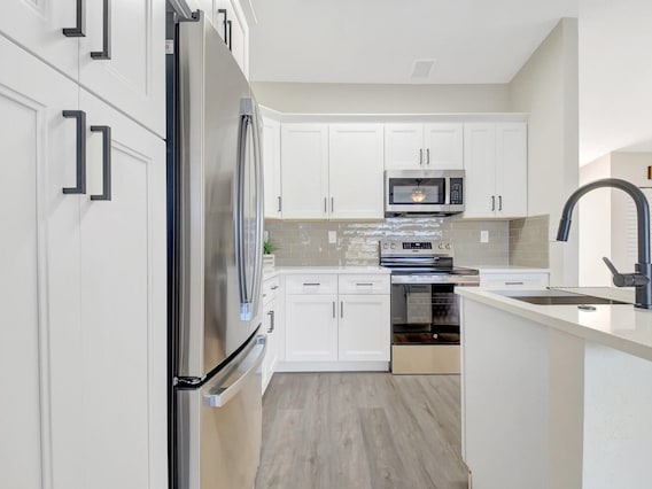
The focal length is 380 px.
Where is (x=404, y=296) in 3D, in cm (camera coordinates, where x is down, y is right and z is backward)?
(44, 66, -316)

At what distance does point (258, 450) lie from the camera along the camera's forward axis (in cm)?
165

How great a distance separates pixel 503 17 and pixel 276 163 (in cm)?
211

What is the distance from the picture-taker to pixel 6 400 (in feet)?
1.72

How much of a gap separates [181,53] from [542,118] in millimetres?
3063

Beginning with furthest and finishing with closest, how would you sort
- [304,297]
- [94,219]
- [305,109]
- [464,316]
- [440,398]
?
1. [305,109]
2. [304,297]
3. [440,398]
4. [464,316]
5. [94,219]

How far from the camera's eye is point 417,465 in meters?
1.81

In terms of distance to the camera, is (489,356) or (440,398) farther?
(440,398)

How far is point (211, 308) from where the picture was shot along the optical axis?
43.5 inches

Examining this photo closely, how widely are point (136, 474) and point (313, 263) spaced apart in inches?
117

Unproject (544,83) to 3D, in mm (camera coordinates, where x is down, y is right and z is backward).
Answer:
(-1329, 1803, -3053)

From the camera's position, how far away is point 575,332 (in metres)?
0.82

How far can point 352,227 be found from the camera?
381cm

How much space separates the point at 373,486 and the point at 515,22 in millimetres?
3217

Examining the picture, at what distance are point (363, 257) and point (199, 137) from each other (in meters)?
2.87

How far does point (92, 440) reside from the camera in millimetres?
707

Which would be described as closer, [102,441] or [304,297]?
[102,441]

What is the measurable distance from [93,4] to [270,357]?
252 cm

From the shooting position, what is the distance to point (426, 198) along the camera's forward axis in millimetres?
3408

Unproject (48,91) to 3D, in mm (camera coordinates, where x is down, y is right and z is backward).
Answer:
(-234, -422, -590)

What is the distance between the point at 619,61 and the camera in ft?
11.1

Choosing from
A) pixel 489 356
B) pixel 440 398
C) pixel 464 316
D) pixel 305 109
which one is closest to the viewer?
pixel 489 356

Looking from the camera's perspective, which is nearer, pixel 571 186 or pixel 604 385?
pixel 604 385
